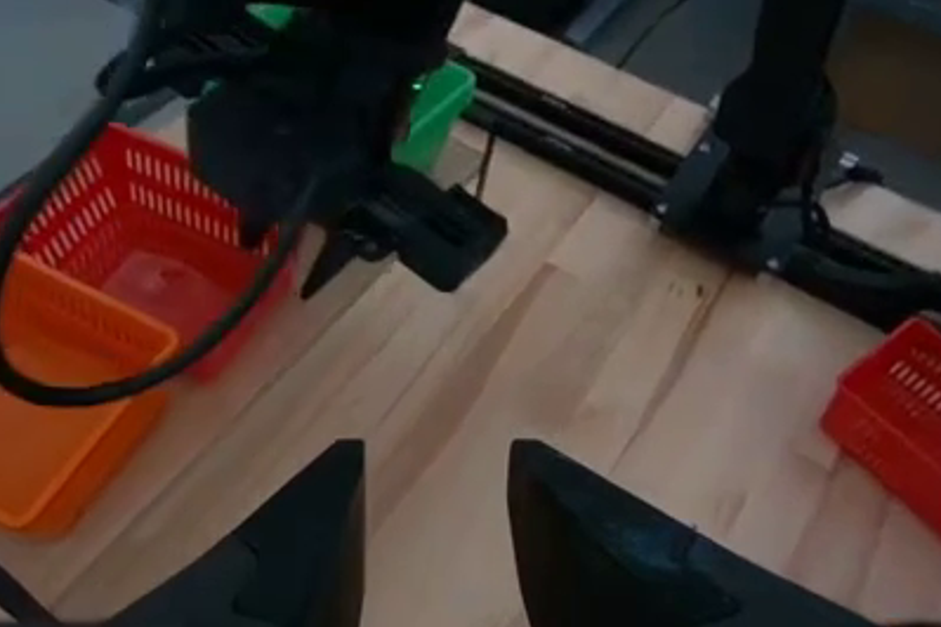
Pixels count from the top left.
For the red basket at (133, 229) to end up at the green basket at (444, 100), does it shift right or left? Right.
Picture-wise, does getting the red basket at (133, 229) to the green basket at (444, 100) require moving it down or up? Up.
